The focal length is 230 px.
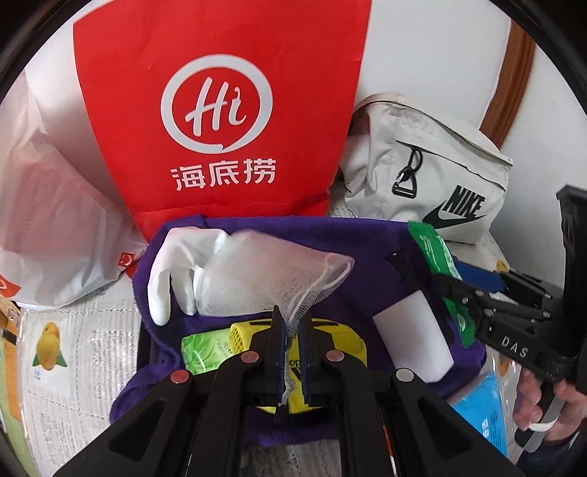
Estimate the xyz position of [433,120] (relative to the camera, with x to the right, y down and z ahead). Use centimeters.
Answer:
(17.4, -16.4, 19.6)

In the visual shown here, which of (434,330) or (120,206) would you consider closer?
(434,330)

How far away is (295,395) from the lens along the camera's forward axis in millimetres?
134

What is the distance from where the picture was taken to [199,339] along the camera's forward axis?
0.16 metres

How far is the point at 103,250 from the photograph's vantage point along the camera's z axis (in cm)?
18.2

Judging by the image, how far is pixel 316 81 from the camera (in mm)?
131

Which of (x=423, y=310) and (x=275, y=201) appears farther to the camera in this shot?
(x=275, y=201)

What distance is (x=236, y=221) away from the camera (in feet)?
0.75

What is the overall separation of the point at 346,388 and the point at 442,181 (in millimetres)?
278

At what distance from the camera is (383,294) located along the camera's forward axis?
232mm

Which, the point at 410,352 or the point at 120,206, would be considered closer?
the point at 410,352

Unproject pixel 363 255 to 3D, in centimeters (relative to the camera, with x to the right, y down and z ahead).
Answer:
(8.8, 0.1, 26.0)

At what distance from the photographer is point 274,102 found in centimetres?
14.1

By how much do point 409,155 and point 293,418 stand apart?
293 millimetres

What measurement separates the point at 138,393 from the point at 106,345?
93mm

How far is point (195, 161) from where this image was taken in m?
0.17

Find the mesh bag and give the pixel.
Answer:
(272, 272)

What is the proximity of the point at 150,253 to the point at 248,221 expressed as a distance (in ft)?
0.35
